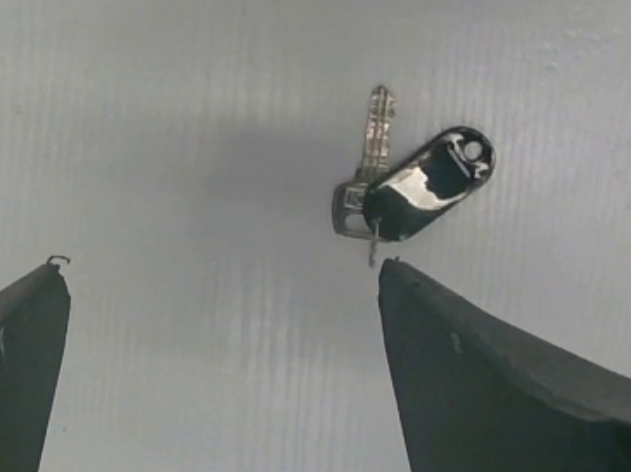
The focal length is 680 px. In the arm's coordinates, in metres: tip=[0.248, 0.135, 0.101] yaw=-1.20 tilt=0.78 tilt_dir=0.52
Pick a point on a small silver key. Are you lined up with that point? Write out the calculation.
Small silver key: pixel (351, 223)
Where the gripper would land if lowered vertically: (263, 219)
Error right in the image ≈ 0.030 m
Error up in the image ≈ -0.001 m
Image right, in the arm's axes = (cos(yaw), sin(yaw)) = (cos(-1.20), sin(-1.20)) = (0.362, -0.932)
Image up, in the arm's axes = (-sin(yaw), cos(yaw)) = (0.932, 0.362)
Move = error right × image right + error up × image up = 0.030 × (0.362, -0.932) + (-0.001) × (0.932, 0.362) = (0.010, -0.028) m
Goal = tip + move = (0.248, 0.135) + (0.010, -0.028) = (0.258, 0.107) m
Length of the move = √(0.010² + (-0.028)²) = 0.030 m
Lined up (within 0.02 m)? 0.030 ≥ 0.02, so no
